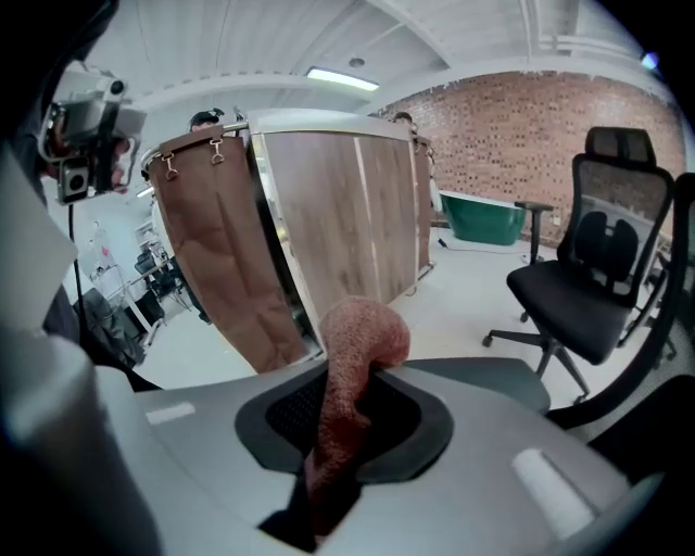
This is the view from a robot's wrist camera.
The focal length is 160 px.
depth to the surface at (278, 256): 19.5 in
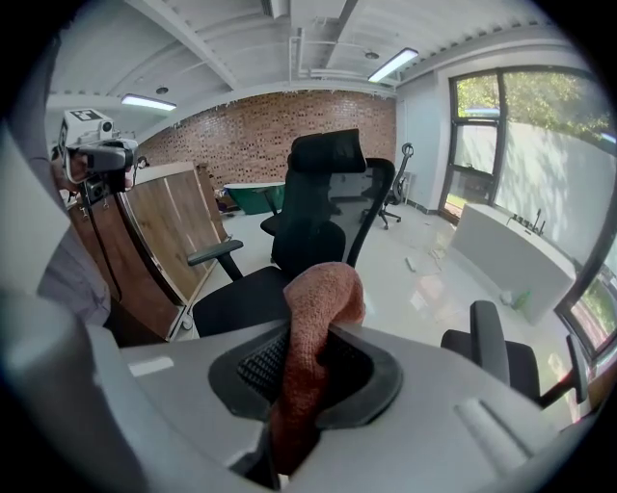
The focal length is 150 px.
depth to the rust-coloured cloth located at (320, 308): 3.4 in
